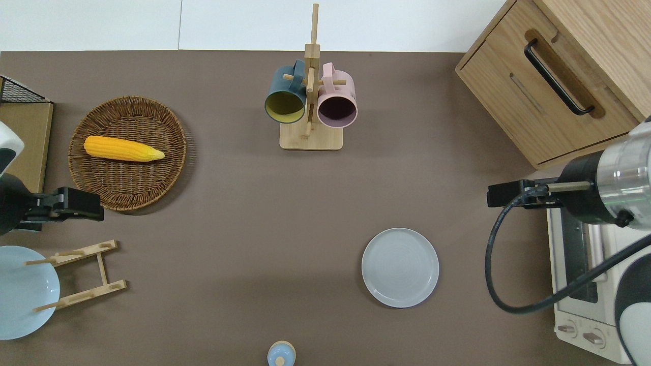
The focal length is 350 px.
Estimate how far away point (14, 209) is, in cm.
37.4
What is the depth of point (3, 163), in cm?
33.5
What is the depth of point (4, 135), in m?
0.328
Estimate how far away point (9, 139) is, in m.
0.329
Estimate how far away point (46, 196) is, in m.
0.412
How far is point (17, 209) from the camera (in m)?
0.377
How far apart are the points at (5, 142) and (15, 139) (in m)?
0.008
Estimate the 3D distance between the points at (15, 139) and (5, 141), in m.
0.008
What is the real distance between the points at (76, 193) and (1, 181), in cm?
7.1
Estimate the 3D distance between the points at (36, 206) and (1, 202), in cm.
4.3
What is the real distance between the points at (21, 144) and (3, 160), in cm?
2.0
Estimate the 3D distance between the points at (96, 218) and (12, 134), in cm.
18.3
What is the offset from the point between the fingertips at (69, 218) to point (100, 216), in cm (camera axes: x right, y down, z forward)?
4.9, -0.3, -0.9
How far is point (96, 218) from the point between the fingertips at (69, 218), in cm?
5.0
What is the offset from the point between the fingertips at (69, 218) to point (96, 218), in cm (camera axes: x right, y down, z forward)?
4.8, -0.1, -1.5
